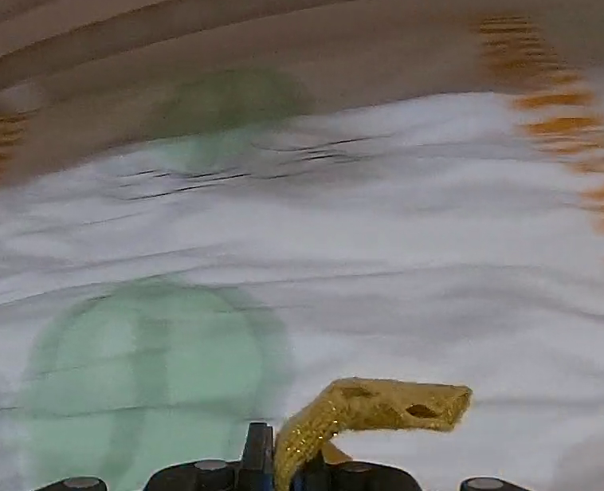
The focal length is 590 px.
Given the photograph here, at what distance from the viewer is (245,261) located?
0.499 metres

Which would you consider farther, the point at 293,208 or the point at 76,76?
the point at 76,76

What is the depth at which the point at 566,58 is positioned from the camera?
2.192 feet

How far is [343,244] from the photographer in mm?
480

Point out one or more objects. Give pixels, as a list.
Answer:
- sweater [381,410]

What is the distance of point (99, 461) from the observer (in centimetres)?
36.5

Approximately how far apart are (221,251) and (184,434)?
199 mm

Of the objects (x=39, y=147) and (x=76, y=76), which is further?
(x=76, y=76)

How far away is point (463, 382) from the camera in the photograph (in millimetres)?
342

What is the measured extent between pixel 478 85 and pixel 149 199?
15.91 inches

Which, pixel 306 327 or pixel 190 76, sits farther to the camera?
pixel 190 76

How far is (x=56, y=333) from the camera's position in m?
0.463

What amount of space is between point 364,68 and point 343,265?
401mm

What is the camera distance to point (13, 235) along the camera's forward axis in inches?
26.60

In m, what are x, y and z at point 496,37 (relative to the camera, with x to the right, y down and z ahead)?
(0.268, -0.292, 0.763)

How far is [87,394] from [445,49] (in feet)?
2.044

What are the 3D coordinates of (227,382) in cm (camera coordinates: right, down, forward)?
(-4.9, 9.0, 38.5)

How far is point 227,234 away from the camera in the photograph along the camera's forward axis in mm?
539
